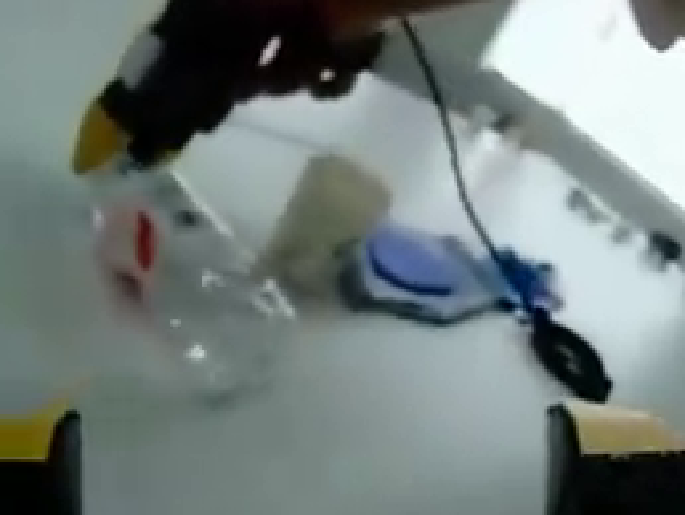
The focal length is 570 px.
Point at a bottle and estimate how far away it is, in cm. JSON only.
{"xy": [176, 266], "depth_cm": 27.7}
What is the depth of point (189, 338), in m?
0.282
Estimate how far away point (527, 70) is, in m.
2.800
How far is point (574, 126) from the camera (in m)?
2.544
